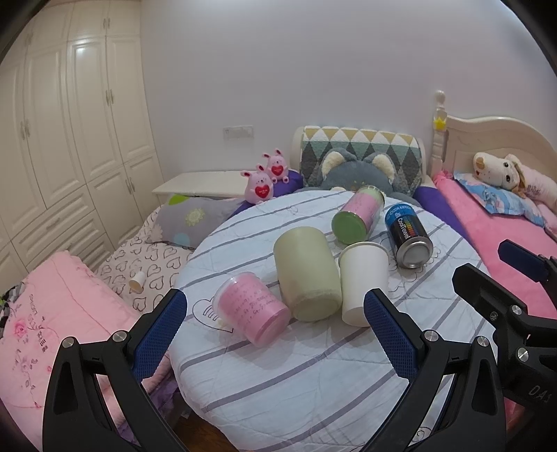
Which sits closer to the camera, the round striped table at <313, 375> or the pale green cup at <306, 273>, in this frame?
the round striped table

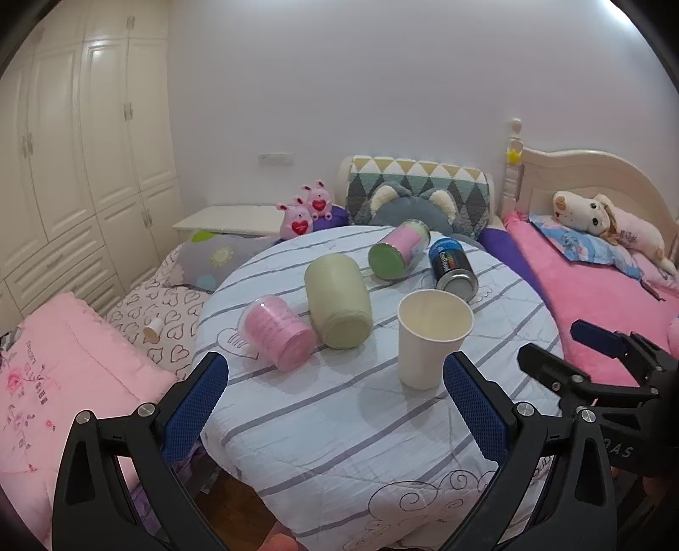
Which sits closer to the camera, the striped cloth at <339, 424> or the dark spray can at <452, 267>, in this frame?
the striped cloth

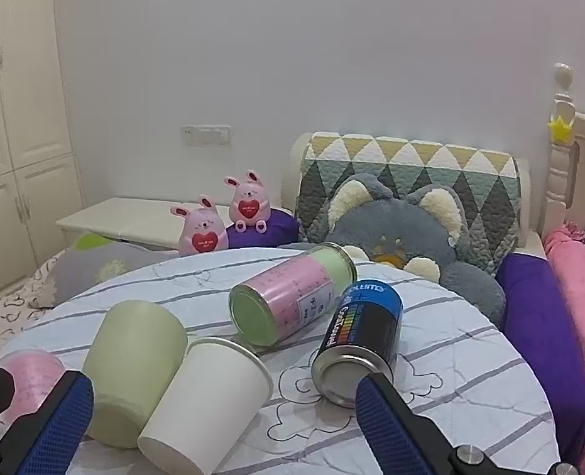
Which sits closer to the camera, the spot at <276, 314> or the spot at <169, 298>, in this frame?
the spot at <276, 314>

